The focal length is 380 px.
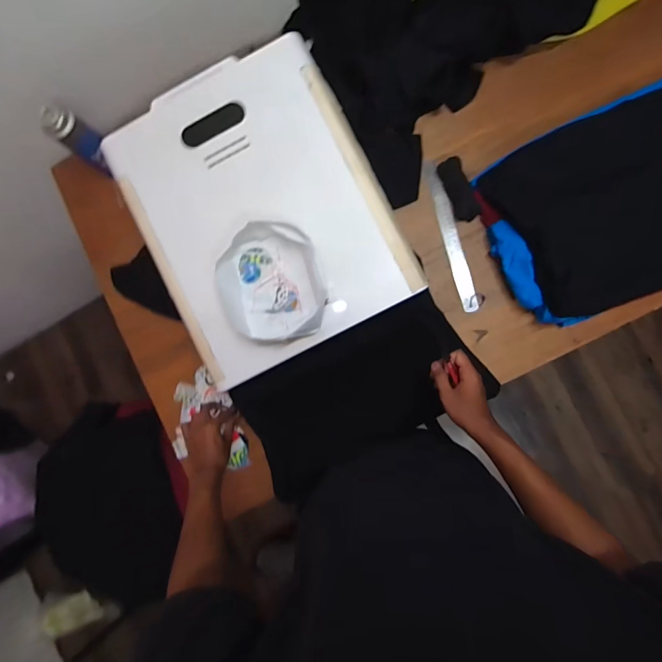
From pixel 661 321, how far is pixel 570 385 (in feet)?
1.291

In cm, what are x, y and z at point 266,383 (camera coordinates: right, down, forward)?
(-12.8, 10.4, 75.3)

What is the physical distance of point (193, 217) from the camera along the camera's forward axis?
0.655 meters

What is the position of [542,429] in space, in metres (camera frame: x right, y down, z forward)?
(0.852, 0.395, 1.519)

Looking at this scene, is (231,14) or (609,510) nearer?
(231,14)

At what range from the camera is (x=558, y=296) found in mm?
689

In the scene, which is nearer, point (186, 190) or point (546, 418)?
point (186, 190)

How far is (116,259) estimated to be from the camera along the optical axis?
33.00 inches

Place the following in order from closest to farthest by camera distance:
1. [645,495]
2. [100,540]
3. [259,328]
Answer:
1. [259,328]
2. [100,540]
3. [645,495]

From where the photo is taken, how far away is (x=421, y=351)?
0.756 meters

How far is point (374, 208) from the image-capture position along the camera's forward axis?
0.611 metres

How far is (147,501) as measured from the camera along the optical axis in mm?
1232

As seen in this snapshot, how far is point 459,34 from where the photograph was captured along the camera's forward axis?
0.747m

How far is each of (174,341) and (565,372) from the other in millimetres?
1466

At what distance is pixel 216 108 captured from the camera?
2.170ft

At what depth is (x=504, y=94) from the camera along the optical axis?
2.584 ft

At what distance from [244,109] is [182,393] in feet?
1.856

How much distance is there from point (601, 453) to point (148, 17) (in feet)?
6.504

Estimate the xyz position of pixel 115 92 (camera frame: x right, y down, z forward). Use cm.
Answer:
(-47.7, -52.8, 83.6)

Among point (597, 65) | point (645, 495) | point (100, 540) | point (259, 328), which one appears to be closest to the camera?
point (259, 328)

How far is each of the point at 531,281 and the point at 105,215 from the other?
88.5cm

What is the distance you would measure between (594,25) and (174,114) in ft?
2.761

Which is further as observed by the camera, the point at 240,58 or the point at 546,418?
the point at 546,418
